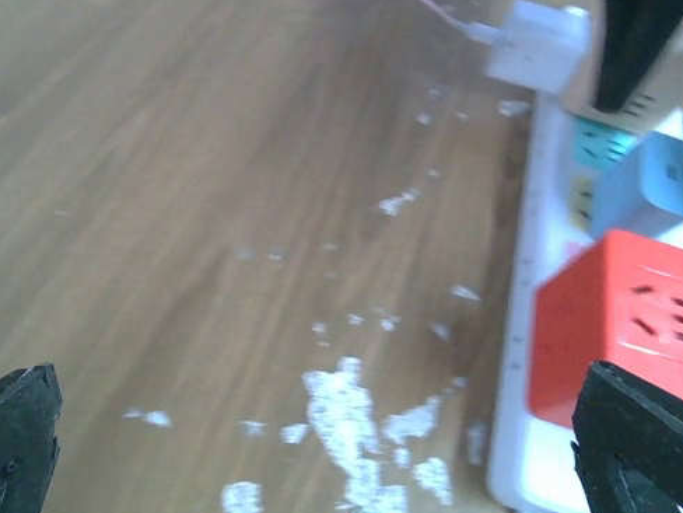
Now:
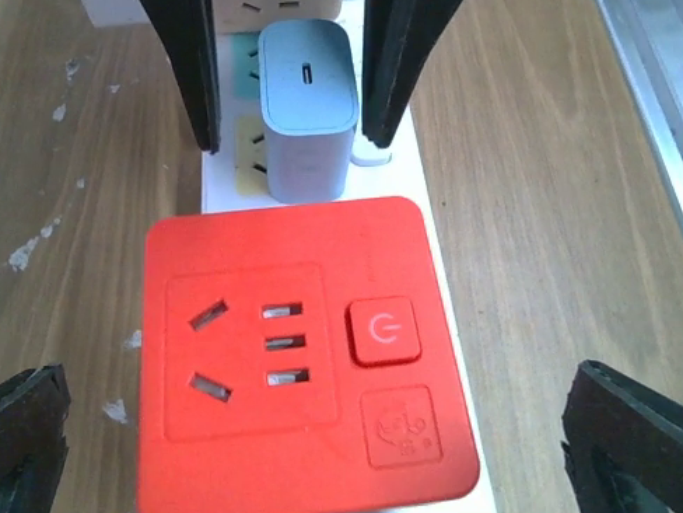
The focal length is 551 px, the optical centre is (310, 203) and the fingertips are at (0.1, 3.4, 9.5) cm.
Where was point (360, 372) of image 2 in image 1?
out of view
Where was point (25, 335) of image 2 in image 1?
[388, 258]
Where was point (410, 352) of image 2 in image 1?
out of view
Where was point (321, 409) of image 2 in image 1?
out of view
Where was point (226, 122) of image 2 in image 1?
[564, 174]
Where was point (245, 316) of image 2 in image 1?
[661, 298]
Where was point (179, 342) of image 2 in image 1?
[625, 297]
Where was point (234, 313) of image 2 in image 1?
[655, 294]
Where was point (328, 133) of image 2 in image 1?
[679, 215]
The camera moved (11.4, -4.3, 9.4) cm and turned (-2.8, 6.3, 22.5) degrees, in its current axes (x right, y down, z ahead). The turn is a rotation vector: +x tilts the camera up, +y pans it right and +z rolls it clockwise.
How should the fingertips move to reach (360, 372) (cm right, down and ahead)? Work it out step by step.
In image 1: out of view, so can't triangulate
Depth by eye ≈ 10.0 cm
Right of the camera = (x − centre x) × depth ÷ focal length = (360 − 310) × 10.0 ÷ 551 = 0.9 cm
Down from the camera = (y − centre y) × depth ÷ focal length = (372 − 203) × 10.0 ÷ 551 = 3.1 cm
From the fingertips = (right, down, depth) − fingertips = (0.9, 3.1, 10.0) − (0.1, 3.4, 9.5) = (0.8, -0.3, 0.5) cm
Between the fingers? maybe
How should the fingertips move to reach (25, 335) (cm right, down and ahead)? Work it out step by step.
In image 1: (388, 258)
Lens distortion: small
With the camera's turn undone = (388, 258) rotated by (2.8, -6.3, -22.5) degrees = (338, 209)
Shift in x = 338 − 25 = 313 px
Pixels from centre = 338 − 310 = 28 px
Depth = (focal length × move right − pixels from centre × move ahead) ÷ shift = (551 × 11.4 − 28 × 9.4) ÷ 313 = (6281.4 − 263.2) ÷ 313 = 6018.2 ÷ 313 = 19.2 cm
Right of the camera = (x − centre x) × depth ÷ focal length = (25 − 310) × 19.2 ÷ 551 = -9.9 cm
Down from the camera = (y − centre y) × depth ÷ focal length = (335 − 203) × 19.2 ÷ 551 = 4.6 cm
From the fingertips = (right, down, depth) − fingertips = (-9.9, 4.6, 19.2) − (0.1, 3.4, 9.5) = (-10.0, 1.2, 9.7) cm
Between the fingers? no
